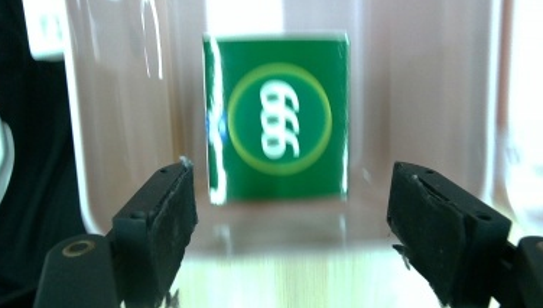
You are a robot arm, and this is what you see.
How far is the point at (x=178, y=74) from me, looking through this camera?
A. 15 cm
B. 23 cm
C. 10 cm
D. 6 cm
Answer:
B
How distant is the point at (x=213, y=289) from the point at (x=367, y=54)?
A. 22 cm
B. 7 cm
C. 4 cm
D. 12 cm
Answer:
A
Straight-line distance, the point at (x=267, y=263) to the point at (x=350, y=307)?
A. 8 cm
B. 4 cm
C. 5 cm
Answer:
A
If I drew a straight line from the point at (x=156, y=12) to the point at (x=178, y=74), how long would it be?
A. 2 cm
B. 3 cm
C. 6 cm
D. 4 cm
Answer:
D
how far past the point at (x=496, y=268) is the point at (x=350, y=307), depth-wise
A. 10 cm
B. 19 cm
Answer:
B
